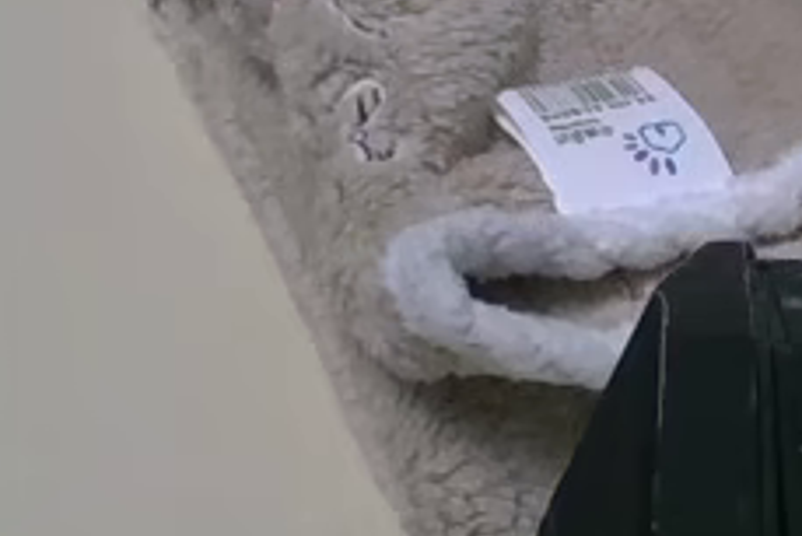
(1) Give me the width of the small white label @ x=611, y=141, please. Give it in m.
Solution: Something like 0.025 m.
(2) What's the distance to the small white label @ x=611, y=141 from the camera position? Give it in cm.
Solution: Maybe 18.8 cm.
